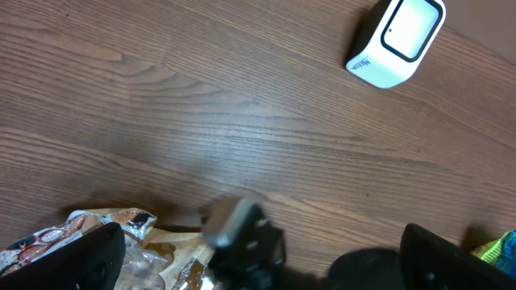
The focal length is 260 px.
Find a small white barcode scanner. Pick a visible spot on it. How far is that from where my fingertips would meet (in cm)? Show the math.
Where the fingertips would meet: pixel (257, 238), depth ≈ 9.5 cm
Small white barcode scanner: pixel (401, 24), depth ≈ 36.3 cm
Ahead = object depth − fingertip depth = 36.3 − 9.5 = 26.8 cm
Right of the fingertips ≈ 20.0 cm
Down from the fingertips ≈ -20.4 cm
Total distance = √(ahead² + right² + down²) = √(26.8² + 20.0² + (-20.4)²) = 39.2 cm
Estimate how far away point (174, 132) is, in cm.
34.5
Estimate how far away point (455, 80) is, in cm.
49.4
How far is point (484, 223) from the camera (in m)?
0.512
